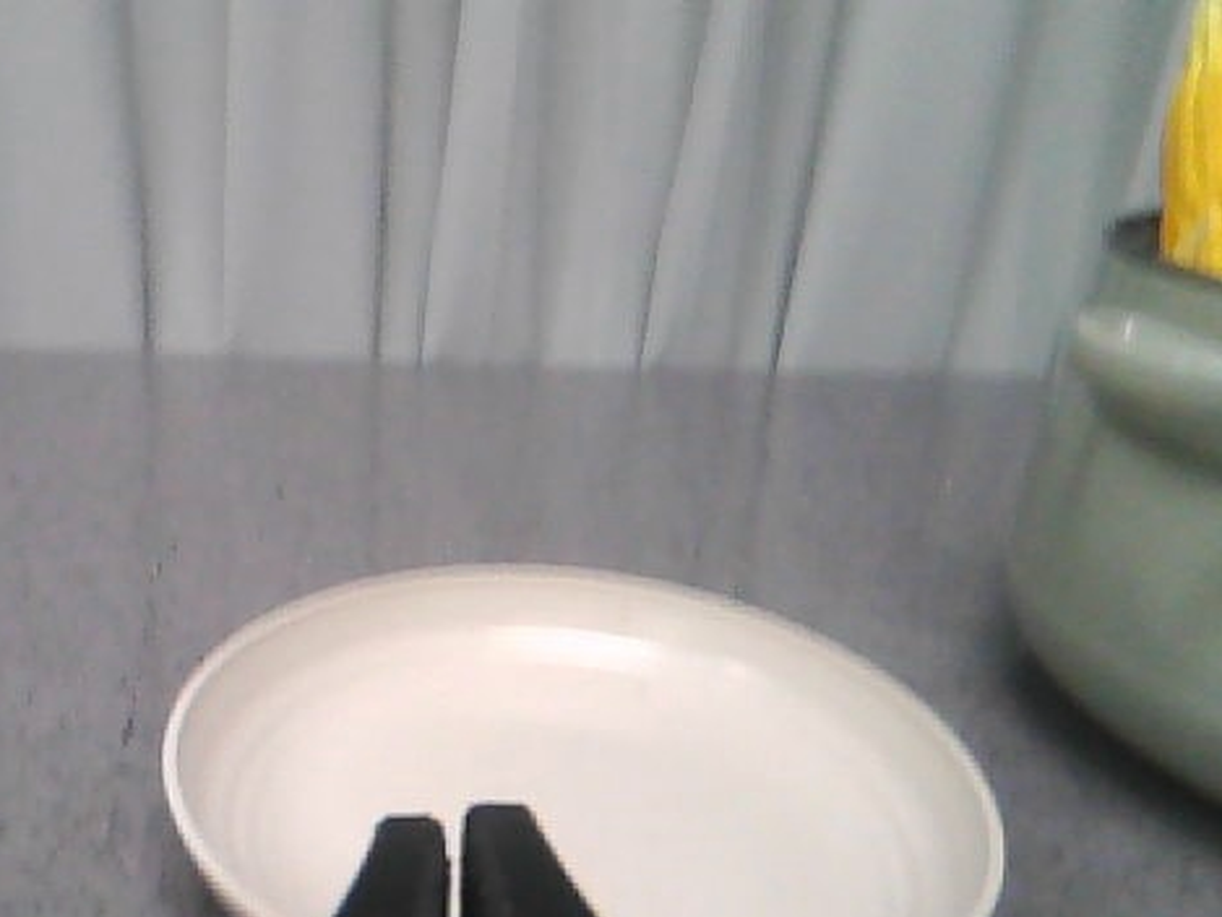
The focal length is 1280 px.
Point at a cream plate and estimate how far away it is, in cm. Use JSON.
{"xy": [772, 821], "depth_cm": 32.4}
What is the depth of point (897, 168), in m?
0.733
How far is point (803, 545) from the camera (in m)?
0.522
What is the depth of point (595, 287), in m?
0.756
